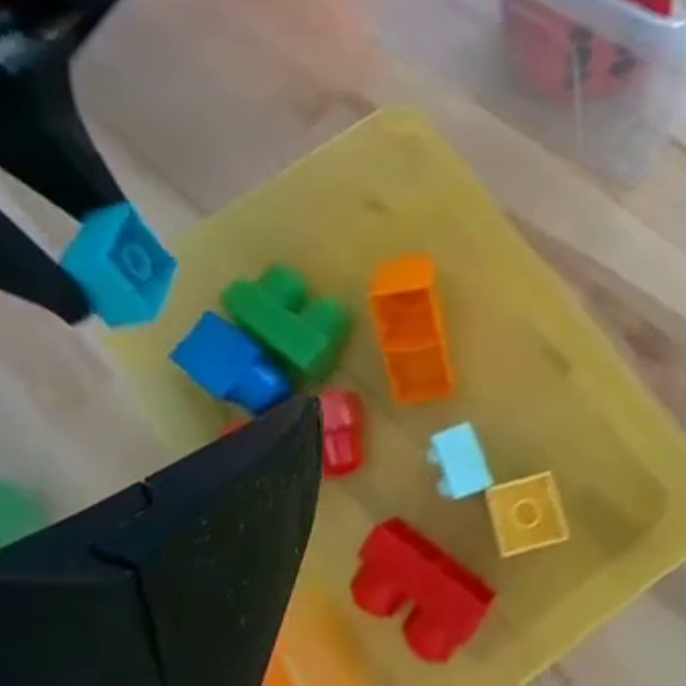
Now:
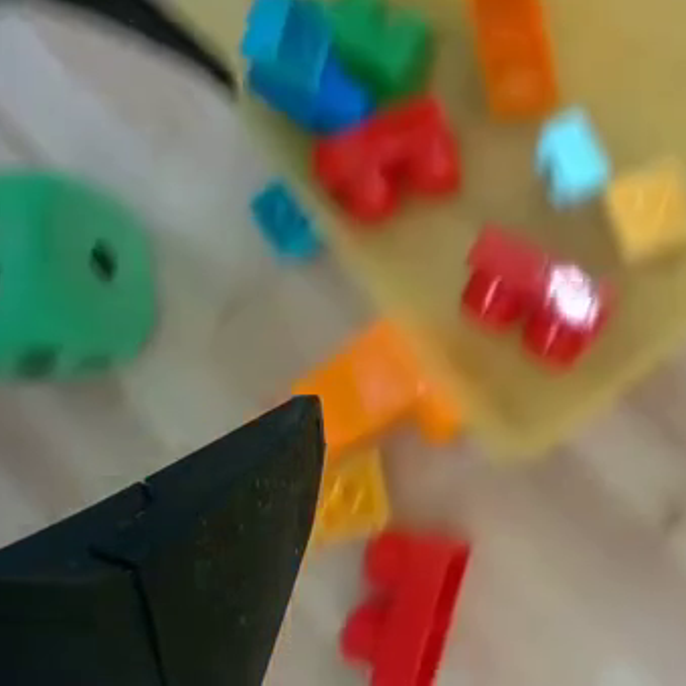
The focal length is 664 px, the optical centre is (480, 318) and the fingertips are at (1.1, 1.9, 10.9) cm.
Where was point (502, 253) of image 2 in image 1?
[390, 553]
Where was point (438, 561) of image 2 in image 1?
out of view
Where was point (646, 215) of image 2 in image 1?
[523, 519]
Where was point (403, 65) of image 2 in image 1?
[315, 357]
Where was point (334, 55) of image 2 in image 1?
[253, 342]
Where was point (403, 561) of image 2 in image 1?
out of view
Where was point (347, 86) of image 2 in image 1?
[262, 367]
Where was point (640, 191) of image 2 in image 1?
[517, 500]
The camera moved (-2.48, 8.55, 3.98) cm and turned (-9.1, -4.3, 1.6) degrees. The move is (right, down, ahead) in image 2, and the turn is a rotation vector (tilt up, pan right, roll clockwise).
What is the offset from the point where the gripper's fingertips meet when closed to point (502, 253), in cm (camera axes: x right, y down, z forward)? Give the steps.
Match in image 1: (390, 553)
Lens distortion: small
Without the rotation = (390, 553) rotated by (9.1, 4.3, -1.6) degrees = (448, 440)
Parallax in y = 440 - 253 = 187 px
Pixels from centre = 440 - 318 = 122 px
Depth = (focal length * move down - pixels from centre * move ahead) / parallax = (664 * 8.55 - 122 * 3.98) / 187 = (5677.2 - 485.56) / 187 = 5191.64 / 187 = 27.8 cm
Right of the camera = (x - centre x) * depth / focal length = (502 - 480) * 27.8 / 664 = 0.9 cm
Down from the camera = (y - centre y) * depth / focal length = (253 - 318) * 27.8 / 664 = -2.7 cm
Offset = (right, down, depth) - fingertips = (0.9, -2.7, 27.8) - (1.1, 1.9, 10.9) = (-0.2, -4.6, 16.9) cm
Would the fingertips close on that exact spot? no
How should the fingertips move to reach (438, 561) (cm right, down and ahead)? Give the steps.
Match in image 1: out of view, so can't triangulate
Depth ≈ 26.4 cm
Right of the camera = (x - centre x) * depth / focal length = (438 - 480) * 26.4 / 664 = -1.7 cm
Down from the camera = (y - centre y) * depth / focal length = (561 - 318) * 26.4 / 664 = 9.7 cm
Offset = (right, down, depth) - fingertips = (-1.7, 9.7, 26.4) - (1.1, 1.9, 10.9) = (-2.8, 7.8, 15.5) cm
Would the fingertips close on that exact spot? no
